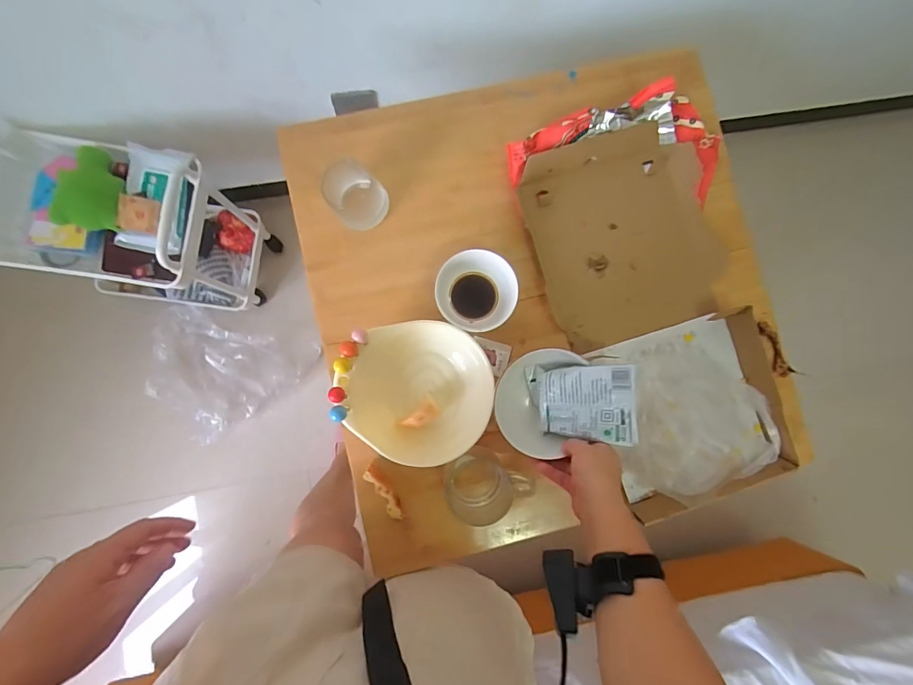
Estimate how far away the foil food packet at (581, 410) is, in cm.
53.6
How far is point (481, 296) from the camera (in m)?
0.58
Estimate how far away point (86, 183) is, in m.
0.75
